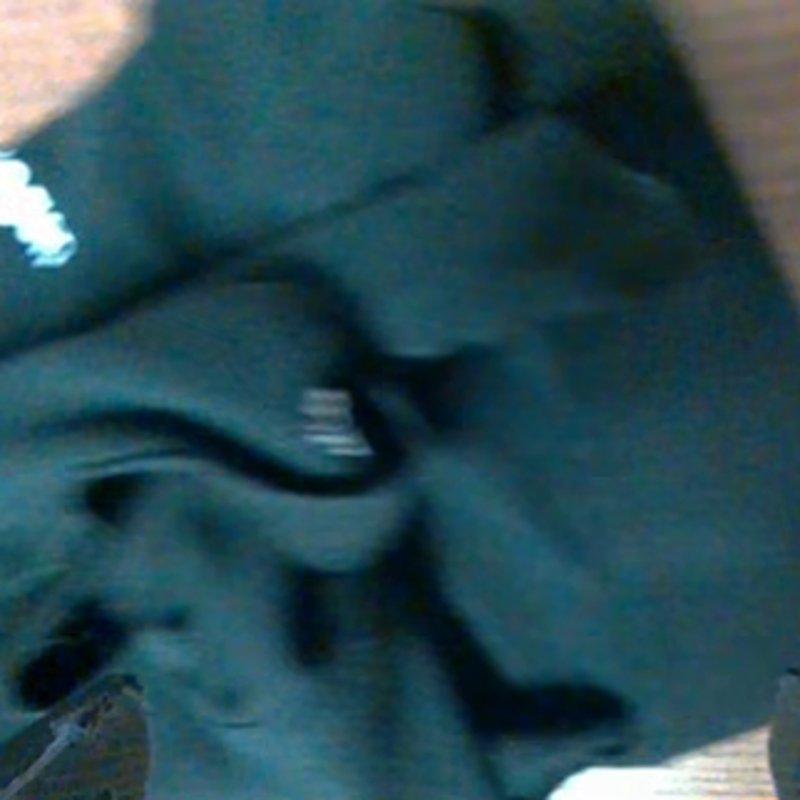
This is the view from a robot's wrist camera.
Does a rightward nudge carry the logo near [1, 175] toward the centre or away from the centre of the image? Answer in JSON.
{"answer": "toward the centre"}
If I nudge the logo horizontally to decrease its separation from the gripper, does it move left or right? Answer in JSON.
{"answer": "right"}
